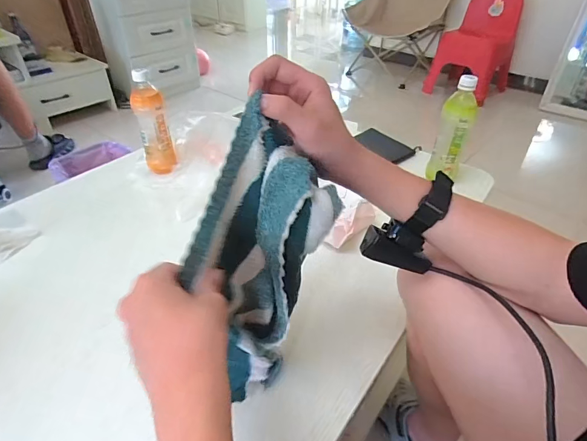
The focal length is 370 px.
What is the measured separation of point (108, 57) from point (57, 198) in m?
1.53

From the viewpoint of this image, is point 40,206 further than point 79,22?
No

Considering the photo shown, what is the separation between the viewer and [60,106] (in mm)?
1720

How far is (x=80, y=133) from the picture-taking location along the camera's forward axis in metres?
1.86

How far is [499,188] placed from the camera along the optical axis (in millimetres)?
1935

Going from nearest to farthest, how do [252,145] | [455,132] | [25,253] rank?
[252,145] < [25,253] < [455,132]

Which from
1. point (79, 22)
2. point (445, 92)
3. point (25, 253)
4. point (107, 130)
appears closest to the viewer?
point (25, 253)

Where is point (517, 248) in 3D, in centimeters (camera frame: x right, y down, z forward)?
(21.3, 2.7, 34.9)

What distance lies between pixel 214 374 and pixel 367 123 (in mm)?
2597

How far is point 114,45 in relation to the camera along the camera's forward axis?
1840 millimetres

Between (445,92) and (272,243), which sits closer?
(272,243)

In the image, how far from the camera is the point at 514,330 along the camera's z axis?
0.35 meters

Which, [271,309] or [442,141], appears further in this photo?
[442,141]

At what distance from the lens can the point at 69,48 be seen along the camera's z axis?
6.026ft

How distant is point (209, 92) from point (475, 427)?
2.29 metres

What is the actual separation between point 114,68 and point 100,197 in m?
1.52

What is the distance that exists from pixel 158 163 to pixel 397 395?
69.3 cm

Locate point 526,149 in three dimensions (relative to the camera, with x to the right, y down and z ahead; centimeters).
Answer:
(130.4, -39.5, 206.0)

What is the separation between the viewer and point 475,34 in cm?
231.7

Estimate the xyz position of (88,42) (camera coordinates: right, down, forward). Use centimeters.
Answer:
(-102.4, -88.5, 183.2)

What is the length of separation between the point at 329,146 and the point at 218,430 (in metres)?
0.23

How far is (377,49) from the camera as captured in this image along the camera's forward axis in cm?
250.7

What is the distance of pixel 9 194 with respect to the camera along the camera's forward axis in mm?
1345
